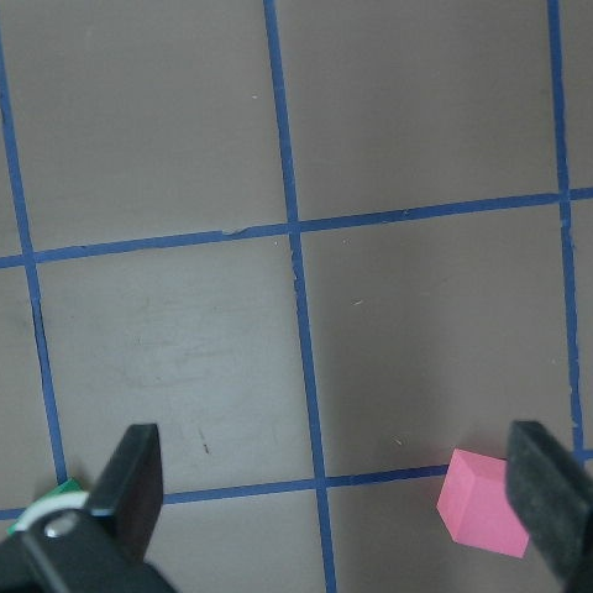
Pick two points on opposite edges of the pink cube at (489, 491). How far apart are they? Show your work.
Real span: about 7.9 cm
Edge pixels: (476, 546), (498, 459)
Apparent span = sqrt((498 - 476)^2 + (546 - 459)^2) = 90 px
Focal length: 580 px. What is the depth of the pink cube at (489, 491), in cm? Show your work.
Depth = focal length * real span / apparent span = 580 * 7.9 / 90 = 50.9 cm
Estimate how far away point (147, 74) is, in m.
0.496
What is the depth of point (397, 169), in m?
0.503
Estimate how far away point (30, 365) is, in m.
0.524
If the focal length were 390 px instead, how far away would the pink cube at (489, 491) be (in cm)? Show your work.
Depth = focal length * real span / apparent span = 390 * 7.9 / 90 = 34.2 cm
